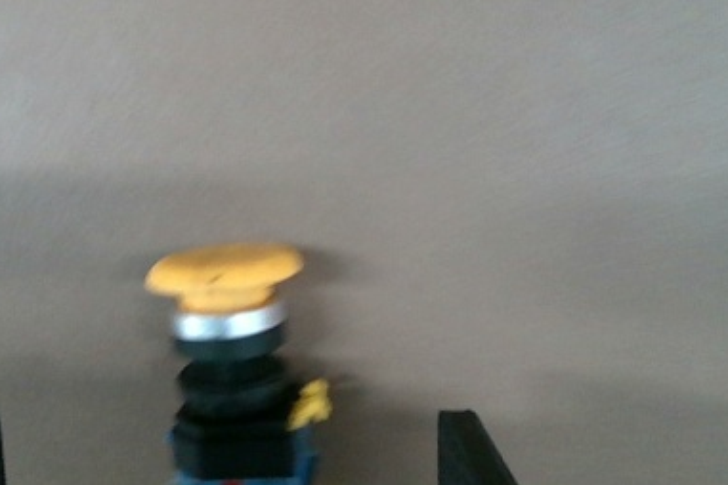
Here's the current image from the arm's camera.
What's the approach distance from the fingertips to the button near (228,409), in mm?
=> Close to 22 millimetres.
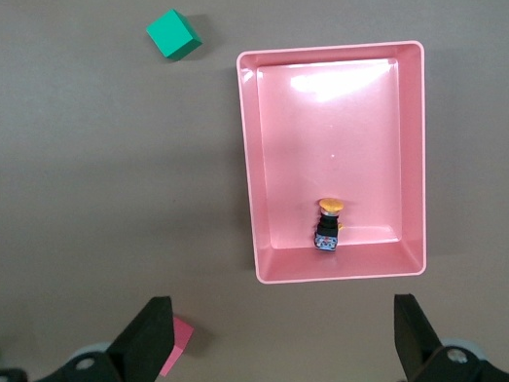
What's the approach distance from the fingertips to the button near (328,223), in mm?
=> Close to 427 millimetres.
